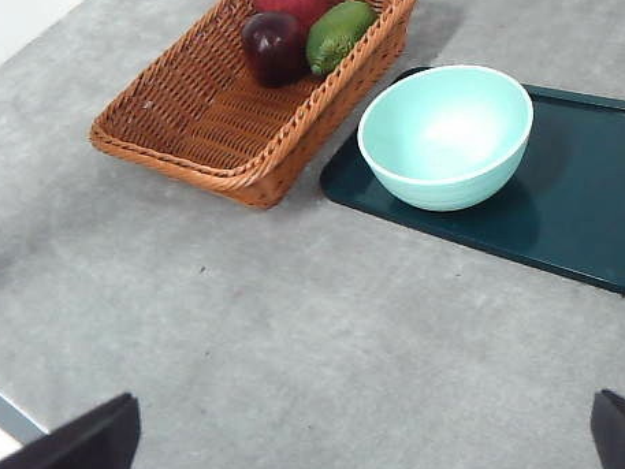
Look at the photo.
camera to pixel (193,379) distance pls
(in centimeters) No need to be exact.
42 cm
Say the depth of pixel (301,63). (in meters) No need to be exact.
0.56 m
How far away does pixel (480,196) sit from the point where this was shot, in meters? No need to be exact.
0.41 m
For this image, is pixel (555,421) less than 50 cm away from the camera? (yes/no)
yes
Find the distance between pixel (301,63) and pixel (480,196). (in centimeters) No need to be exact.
23 cm
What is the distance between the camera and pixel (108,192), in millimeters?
578 mm
